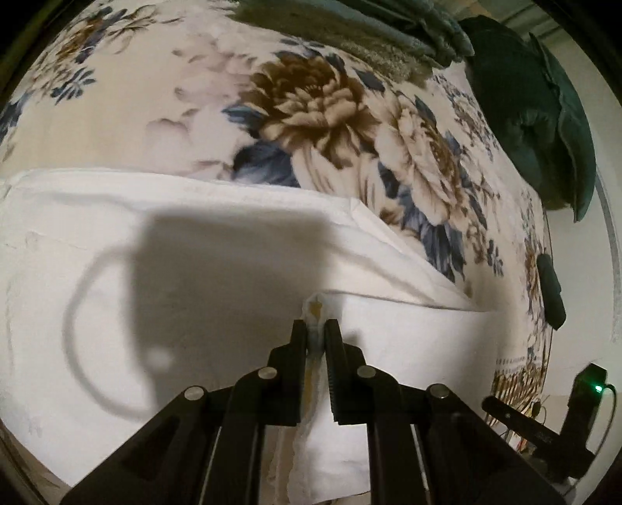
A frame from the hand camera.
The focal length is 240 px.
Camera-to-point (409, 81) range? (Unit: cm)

From where the picture was taken, point (409, 81) is about 28.1 cm away.

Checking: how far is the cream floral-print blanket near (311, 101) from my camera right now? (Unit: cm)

The cream floral-print blanket near (311, 101) is at a depth of 18.7 cm.

